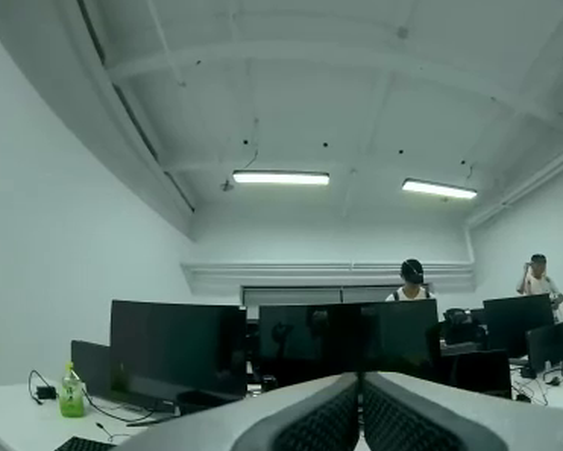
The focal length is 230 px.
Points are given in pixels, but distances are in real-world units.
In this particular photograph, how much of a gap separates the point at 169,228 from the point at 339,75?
309.2 cm

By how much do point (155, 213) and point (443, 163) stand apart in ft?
14.002

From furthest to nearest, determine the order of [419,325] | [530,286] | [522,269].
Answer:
[522,269] > [530,286] > [419,325]

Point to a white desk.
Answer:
(5, 415)

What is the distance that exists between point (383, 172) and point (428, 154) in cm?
74.0

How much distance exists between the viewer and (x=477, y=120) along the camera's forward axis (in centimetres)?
215.2

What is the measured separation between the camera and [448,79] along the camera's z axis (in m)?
1.755

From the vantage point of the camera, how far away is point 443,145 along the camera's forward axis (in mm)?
2639

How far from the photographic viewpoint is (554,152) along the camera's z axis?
1676mm

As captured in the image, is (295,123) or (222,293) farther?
(222,293)

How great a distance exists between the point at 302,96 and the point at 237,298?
3210 mm

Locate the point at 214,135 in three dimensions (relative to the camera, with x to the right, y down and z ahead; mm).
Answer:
(-922, -1196, 3161)

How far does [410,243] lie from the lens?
3.640 m

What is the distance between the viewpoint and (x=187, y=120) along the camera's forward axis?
295.3 cm

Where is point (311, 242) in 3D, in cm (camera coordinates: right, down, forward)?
(50.7, 28.1, 392.6)

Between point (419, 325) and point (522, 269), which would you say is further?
point (522, 269)

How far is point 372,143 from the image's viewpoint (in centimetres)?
292.8

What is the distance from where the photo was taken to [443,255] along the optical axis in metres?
3.453

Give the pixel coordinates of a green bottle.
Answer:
(70, 394)
